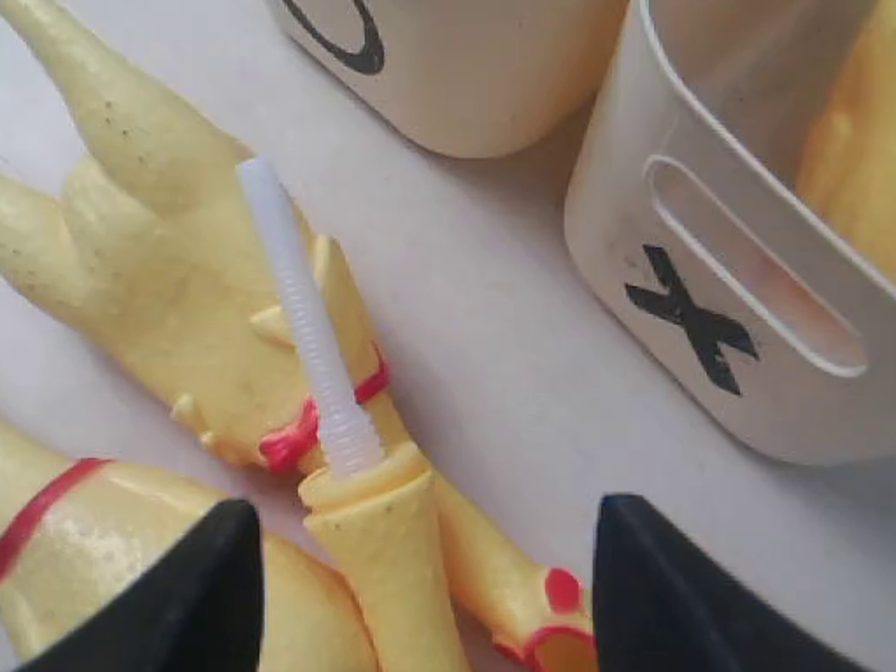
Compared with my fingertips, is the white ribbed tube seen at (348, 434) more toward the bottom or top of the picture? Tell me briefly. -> The white ribbed tube seen at (348, 434) is closer to the top edge than the fingertips.
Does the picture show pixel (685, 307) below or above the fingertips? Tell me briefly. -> In the picture, pixel (685, 307) is above the fingertips.
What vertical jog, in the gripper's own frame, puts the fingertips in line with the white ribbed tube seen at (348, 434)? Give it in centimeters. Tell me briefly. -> Go 4.5 cm down.
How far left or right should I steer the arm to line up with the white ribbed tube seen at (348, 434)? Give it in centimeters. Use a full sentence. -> In the left-right direction, the white ribbed tube is displaced from the claw by 2.2 cm to the left.
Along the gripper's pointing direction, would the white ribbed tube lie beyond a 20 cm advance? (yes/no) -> No
